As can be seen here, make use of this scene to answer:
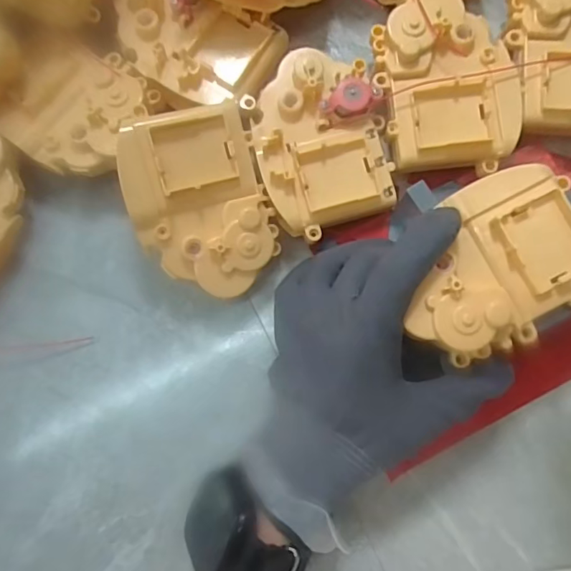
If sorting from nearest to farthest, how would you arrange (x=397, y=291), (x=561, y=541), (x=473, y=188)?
(x=397, y=291), (x=473, y=188), (x=561, y=541)

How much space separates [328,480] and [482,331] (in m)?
0.10

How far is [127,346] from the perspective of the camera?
0.970 ft

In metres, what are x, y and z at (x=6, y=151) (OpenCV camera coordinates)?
(-0.157, -0.075, 0.284)

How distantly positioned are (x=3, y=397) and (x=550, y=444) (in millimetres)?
307

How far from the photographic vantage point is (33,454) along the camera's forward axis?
28.6 cm

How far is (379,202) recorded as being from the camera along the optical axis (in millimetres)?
275

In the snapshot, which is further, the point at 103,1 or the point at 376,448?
the point at 103,1

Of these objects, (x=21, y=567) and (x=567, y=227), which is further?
(x=21, y=567)

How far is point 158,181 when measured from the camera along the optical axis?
25.6cm

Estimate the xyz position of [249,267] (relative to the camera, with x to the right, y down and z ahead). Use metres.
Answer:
(-0.019, -0.010, 0.269)

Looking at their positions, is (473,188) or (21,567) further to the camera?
(21,567)

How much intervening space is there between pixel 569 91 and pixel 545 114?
1.8 centimetres

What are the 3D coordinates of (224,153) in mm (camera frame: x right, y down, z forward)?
(-32, -69, 264)

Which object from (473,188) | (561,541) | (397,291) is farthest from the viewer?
(561,541)

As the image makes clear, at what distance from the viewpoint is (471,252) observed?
23.9 cm

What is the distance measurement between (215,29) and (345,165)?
107mm

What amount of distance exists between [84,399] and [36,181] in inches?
5.17

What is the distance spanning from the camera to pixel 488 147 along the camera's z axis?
0.27 metres

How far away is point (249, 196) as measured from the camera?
10.66 inches

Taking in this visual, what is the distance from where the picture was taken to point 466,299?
226 mm

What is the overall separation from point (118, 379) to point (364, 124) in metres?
0.20

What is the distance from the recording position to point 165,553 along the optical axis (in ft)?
0.91
